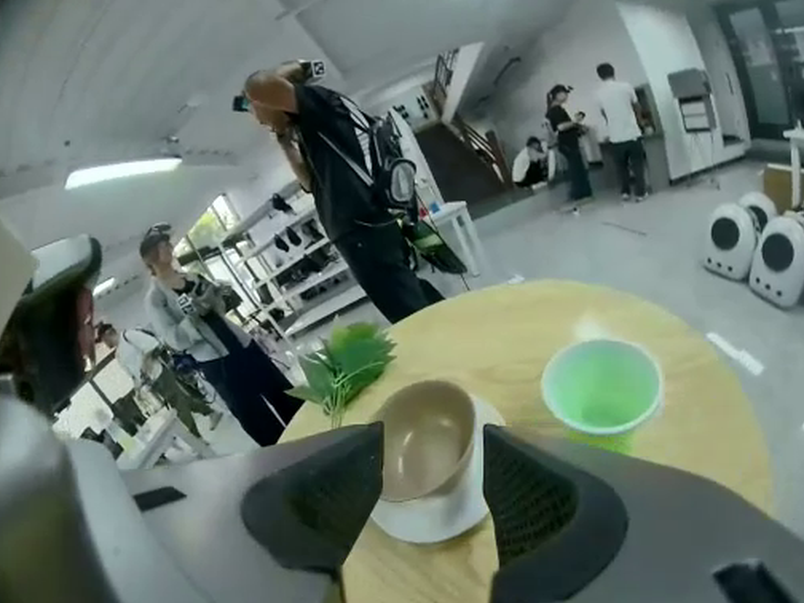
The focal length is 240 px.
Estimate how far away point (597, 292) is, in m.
0.299
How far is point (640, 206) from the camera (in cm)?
197.3
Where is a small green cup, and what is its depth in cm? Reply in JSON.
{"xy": [602, 383], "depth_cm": 15.4}
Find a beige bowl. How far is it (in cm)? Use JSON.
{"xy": [428, 431], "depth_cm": 22.6}
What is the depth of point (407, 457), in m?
0.216
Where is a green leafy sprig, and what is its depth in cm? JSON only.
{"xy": [343, 358], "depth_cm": 34.1}
